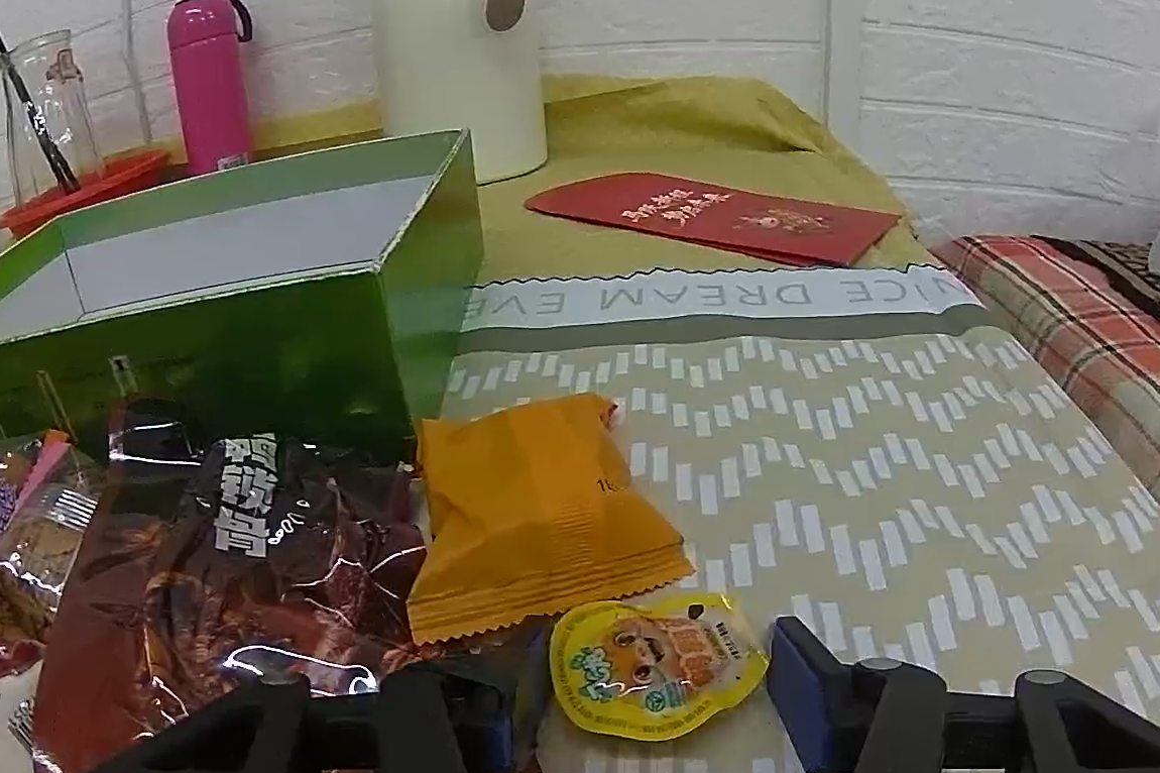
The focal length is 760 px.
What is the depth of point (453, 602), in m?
0.166
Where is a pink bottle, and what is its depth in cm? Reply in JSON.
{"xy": [209, 24], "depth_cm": 46.9}
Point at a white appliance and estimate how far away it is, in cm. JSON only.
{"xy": [456, 33], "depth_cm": 47.2}
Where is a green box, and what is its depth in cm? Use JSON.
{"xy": [294, 293], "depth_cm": 18.6}
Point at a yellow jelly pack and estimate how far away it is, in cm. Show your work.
Location: (652, 671)
Opposite edges: (654, 600), (664, 739)
Size in the image = √((664 - 654)² + (739 - 600)²) = 139 px
Physical size ≈ 2.9 cm
Distance = focal length · physical size / size in the image = 760 · 2.9 / 139 = 15.9 cm
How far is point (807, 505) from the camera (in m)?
0.212
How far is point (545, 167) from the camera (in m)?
0.572
